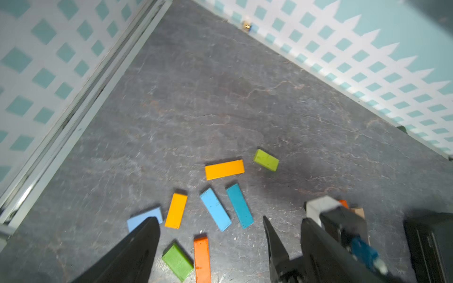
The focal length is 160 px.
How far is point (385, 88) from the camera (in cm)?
50.5
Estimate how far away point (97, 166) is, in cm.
31.7
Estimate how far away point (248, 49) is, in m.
0.460
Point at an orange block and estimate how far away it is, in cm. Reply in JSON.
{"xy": [200, 243], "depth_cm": 32.5}
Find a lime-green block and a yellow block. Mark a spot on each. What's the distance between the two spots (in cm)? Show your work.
Lime-green block: pixel (266, 160), depth: about 39.2 cm
Yellow block: pixel (230, 168), depth: about 36.7 cm
Difference in the image plane: about 9.1 cm
Depth difference = 39.2 - 36.7 = 2.5 cm
Total distance = sqrt(difference in the image plane^2 + depth difference^2) = sqrt(9.1^2 + 2.5^2) = 9.4 cm
